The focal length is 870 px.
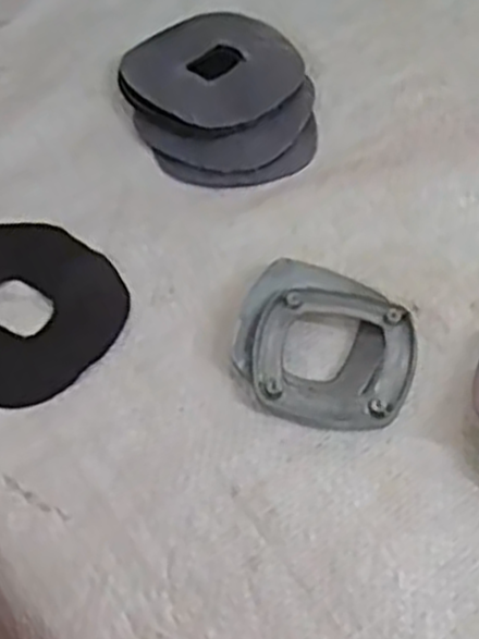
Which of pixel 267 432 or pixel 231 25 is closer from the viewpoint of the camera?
pixel 267 432

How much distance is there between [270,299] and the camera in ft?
1.143

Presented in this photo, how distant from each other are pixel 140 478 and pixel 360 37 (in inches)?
10.42

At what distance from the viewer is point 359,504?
0.310m

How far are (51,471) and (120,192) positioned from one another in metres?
0.135

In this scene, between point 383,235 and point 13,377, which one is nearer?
point 13,377

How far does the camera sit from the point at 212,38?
1.447 ft

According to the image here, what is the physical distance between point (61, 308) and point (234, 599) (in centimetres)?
13.7

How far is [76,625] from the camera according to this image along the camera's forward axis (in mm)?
294

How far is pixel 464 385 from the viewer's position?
1.092 ft

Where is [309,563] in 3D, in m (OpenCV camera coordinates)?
(0.024, 0.085, 0.301)

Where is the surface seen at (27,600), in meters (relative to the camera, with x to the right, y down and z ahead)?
(-0.071, 0.095, 0.299)

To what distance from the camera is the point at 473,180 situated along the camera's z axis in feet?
1.264

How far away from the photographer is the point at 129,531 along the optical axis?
0.308 m

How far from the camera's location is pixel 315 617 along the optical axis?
0.954 feet

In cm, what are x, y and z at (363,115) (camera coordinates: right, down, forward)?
(6.0, -9.9, 42.2)

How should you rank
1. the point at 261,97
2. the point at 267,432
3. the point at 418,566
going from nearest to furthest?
the point at 418,566, the point at 267,432, the point at 261,97

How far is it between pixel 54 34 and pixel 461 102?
20.9cm

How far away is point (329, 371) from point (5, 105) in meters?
0.205

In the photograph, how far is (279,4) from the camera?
46.5 cm

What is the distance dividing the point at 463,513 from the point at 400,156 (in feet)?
0.571

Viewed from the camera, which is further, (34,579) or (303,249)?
(303,249)

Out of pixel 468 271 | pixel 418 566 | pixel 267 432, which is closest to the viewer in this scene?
pixel 418 566
